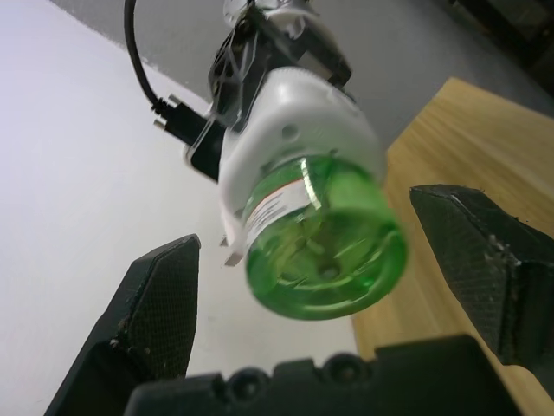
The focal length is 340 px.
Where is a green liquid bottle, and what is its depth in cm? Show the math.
Pixel: (306, 277)
Edge pixels: (322, 156), (328, 318)
Span in pixels = √((328 - 322)² + (318 - 156)²) = 162 px
Real span ≈ 5.0 cm
Depth = focal length × real span / span in pixels = 340 × 5.0 / 162 = 10.5 cm
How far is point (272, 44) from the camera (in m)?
0.15
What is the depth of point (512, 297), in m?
0.06
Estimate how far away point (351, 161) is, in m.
0.11
